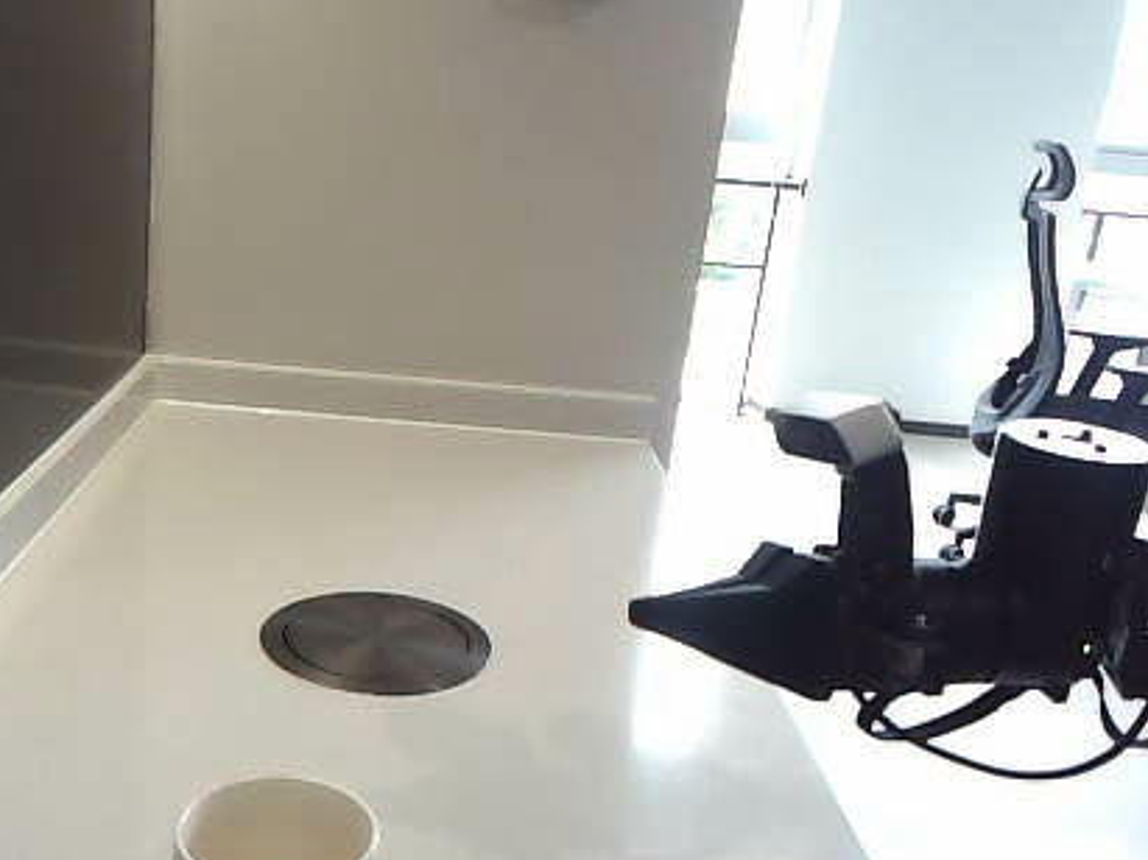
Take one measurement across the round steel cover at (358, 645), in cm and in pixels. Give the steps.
True size ~ 16.3 cm
Edge pixels: (261, 645), (490, 645)
Apparent size = 490 - 261 = 229 px
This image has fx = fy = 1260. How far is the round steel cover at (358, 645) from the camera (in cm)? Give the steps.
Distance from the camera = focal length * true size / apparent size = 1260 * 16.3 / 229 = 89.7 cm
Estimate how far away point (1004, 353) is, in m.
3.848
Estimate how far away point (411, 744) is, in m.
0.773
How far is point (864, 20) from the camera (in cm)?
356.6
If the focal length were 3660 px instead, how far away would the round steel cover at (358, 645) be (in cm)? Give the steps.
Distance from the camera = focal length * true size / apparent size = 3660 * 16.3 / 229 = 260.5 cm
